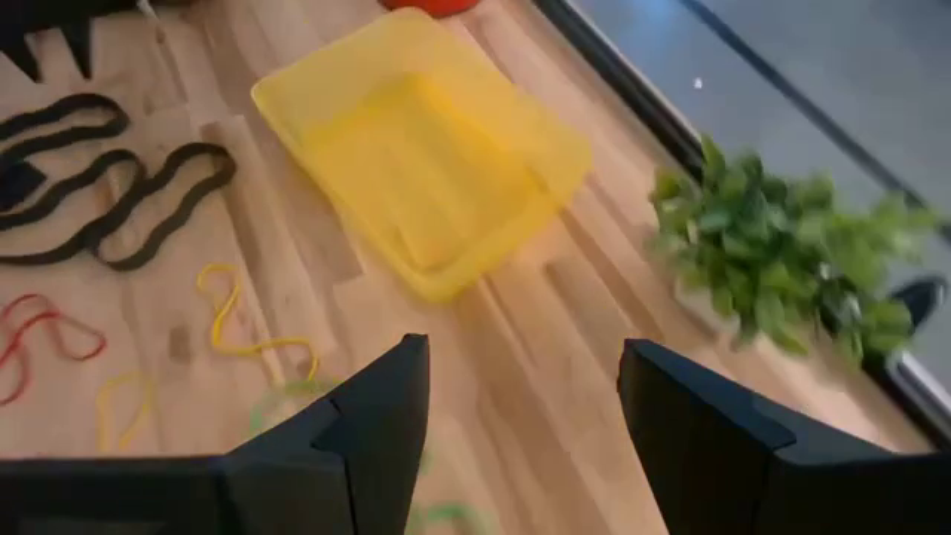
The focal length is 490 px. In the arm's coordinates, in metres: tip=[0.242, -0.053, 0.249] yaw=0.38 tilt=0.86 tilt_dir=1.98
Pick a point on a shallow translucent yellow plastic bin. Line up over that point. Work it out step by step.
Shallow translucent yellow plastic bin: at (448, 165)
Going straight down, the gripper lands at: (510, 472)
Offset right in the image ≈ -0.054 m
Offset up in the image ≈ 0.269 m
Image right, in the arm's axes = (cos(yaw), sin(yaw)) = (cos(0.38), sin(0.38)) = (0.929, 0.371)
Image up, in the arm's axes = (-sin(yaw), cos(yaw)) = (-0.371, 0.929)
Move = offset right × image right + offset up × image up = -0.054 × (0.929, 0.371) + 0.269 × (-0.371, 0.929) = (-0.150, 0.230) m
Goal = tip + move = (0.242, -0.053) + (-0.150, 0.230) = (0.092, 0.177) m
Length of the move = √((-0.150)² + 0.230²) = 0.275 m
Already lined up (within 0.02 m)? 0.275 ≥ 0.02, so no
